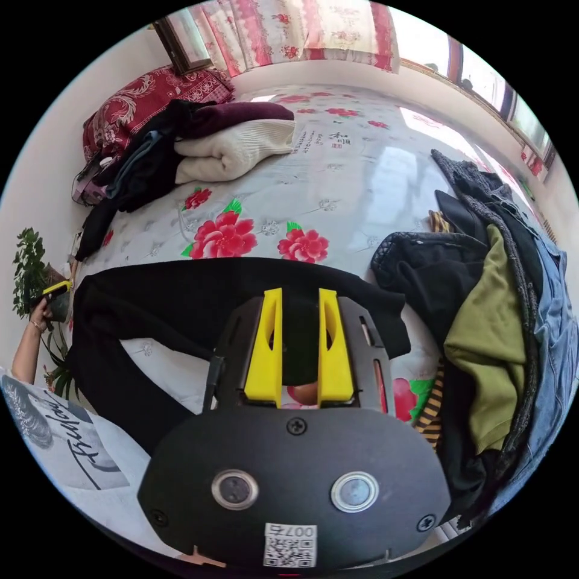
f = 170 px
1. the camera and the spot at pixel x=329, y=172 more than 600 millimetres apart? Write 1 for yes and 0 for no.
0
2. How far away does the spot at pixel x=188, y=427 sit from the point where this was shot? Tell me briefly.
Depth: 41 millimetres.
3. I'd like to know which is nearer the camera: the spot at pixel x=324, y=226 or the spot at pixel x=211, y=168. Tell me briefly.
The spot at pixel x=324, y=226 is nearer.
